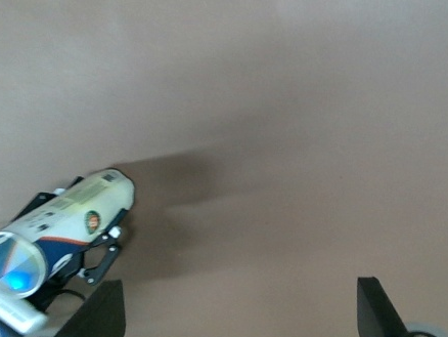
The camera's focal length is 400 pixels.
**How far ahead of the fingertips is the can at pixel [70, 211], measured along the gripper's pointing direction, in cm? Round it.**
29 centimeters

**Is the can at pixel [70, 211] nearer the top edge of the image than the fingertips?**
yes

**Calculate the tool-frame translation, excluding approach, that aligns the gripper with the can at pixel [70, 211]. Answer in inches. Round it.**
8 inches left, then 2 inches down

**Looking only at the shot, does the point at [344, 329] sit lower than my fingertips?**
yes

